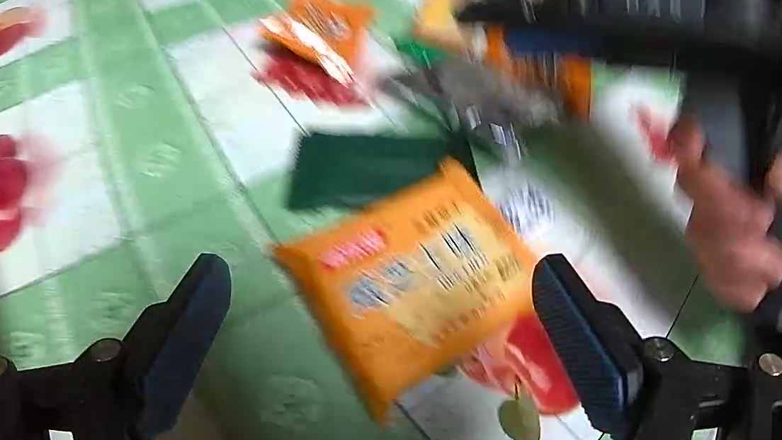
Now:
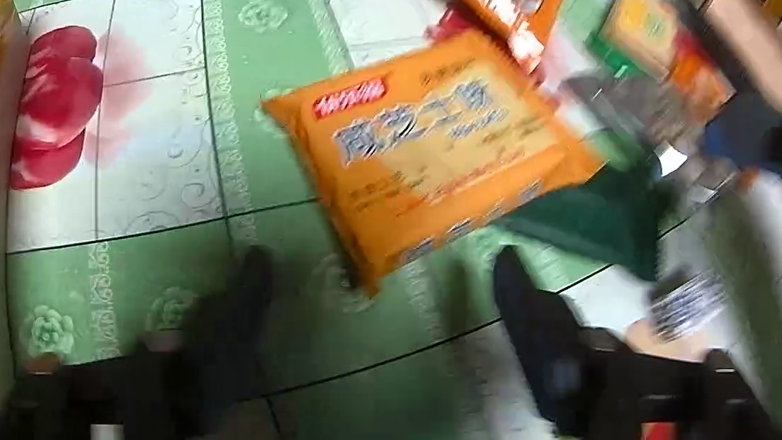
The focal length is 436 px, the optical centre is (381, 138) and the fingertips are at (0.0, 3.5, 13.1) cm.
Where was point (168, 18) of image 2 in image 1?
[65, 114]
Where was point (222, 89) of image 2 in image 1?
[114, 157]
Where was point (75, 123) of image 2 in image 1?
[14, 203]
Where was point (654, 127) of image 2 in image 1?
[457, 94]
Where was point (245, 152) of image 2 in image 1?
[138, 197]
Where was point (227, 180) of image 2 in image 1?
[127, 217]
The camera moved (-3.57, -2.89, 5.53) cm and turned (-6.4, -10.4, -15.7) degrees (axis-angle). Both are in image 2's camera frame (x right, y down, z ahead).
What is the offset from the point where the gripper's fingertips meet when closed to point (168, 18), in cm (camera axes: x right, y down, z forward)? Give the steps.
Match in image 1: (65, 114)
Lens distortion: too large to triangulate
Depth ≈ 18.2 cm
Right of the camera ≈ -10.0 cm
Down from the camera ≈ -5.7 cm
Offset = (right, down, depth) − fingertips = (-10.0, -5.7, 18.2) − (0.0, 3.5, 13.1) = (-10.0, -9.2, 5.1) cm
Between the fingers? no
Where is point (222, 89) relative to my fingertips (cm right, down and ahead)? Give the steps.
Match in image 1: (114, 157)
Lens distortion: too large to triangulate
Depth ≈ 16.4 cm
Right of the camera ≈ -6.3 cm
Down from the camera ≈ -1.9 cm
Offset = (right, down, depth) − fingertips = (-6.3, -1.9, 16.4) − (0.0, 3.5, 13.1) = (-6.3, -5.4, 3.3) cm
Between the fingers? no
